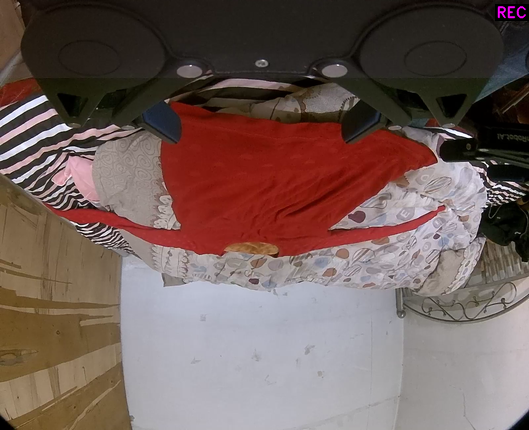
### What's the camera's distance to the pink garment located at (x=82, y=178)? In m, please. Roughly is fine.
0.36 m

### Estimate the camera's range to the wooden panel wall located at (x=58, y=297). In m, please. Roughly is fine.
0.69 m

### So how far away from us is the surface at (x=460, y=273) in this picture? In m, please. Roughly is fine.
0.89 m

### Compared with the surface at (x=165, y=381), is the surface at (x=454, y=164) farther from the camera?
No

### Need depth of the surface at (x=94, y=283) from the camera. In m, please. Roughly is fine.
1.07 m

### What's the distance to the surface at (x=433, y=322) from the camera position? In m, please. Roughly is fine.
1.45 m

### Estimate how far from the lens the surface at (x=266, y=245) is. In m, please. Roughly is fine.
0.70 m

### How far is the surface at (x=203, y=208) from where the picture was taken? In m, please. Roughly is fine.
0.41 m

